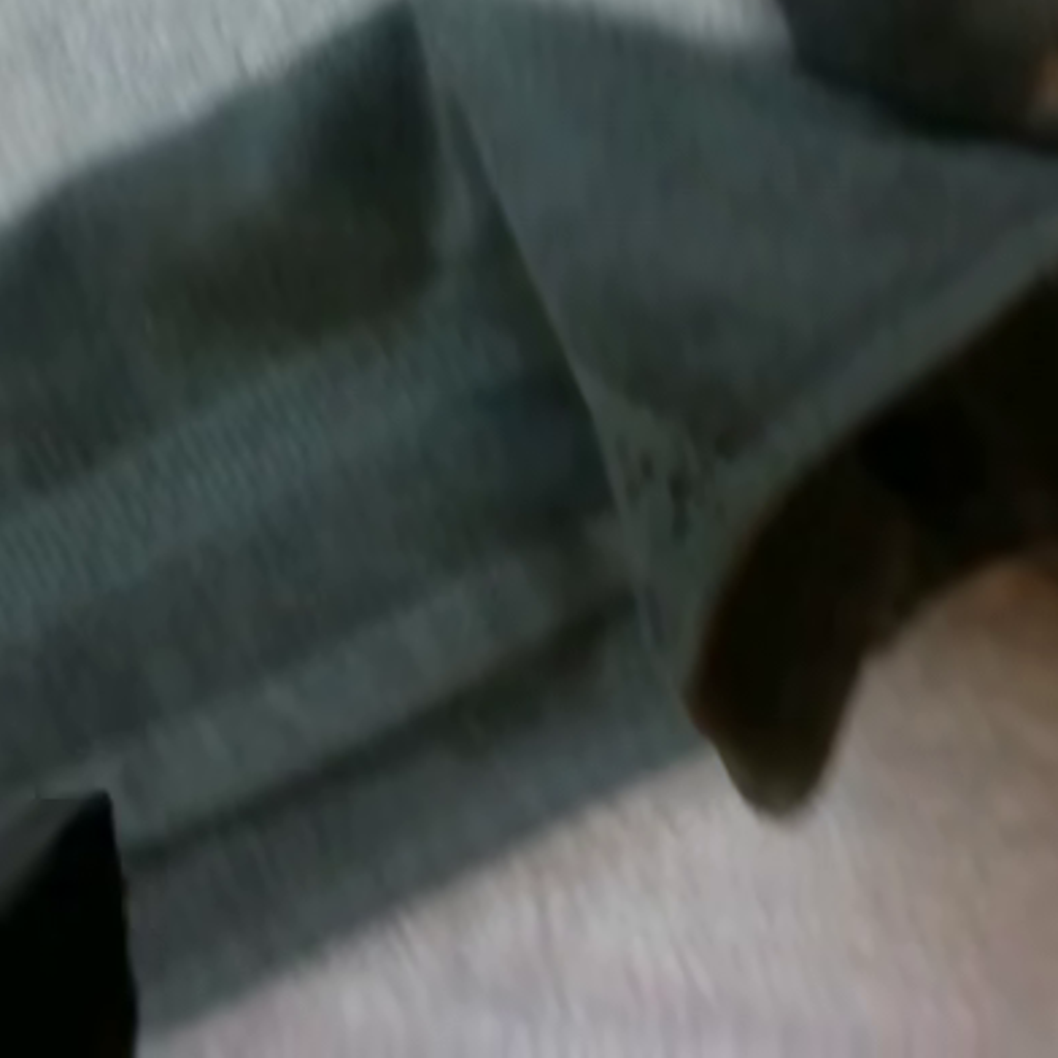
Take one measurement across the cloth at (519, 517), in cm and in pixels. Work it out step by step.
Real size ≈ 15.0 cm
Edge pixels: (329, 41), (624, 778)
Apparent size = sqrt((624 - 329)^2 + (778 - 41)^2) = 794 px
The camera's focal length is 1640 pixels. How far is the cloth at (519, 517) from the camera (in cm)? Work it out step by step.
Depth = focal length * real size / apparent size = 1640 * 15.0 / 794 = 31.0 cm
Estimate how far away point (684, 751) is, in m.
0.307
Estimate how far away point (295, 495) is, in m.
0.319
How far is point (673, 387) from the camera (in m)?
0.237
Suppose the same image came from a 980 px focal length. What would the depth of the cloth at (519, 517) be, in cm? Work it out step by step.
Depth = focal length * real size / apparent size = 980 * 15.0 / 794 = 18.5 cm
